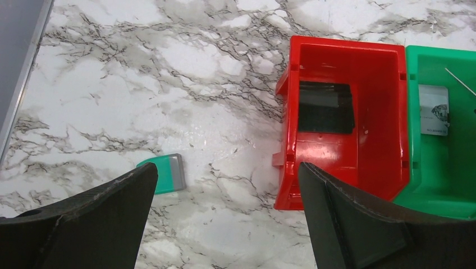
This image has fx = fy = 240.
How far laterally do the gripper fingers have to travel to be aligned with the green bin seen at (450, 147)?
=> 0.278m to the right.
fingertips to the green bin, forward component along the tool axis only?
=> 0.105m.
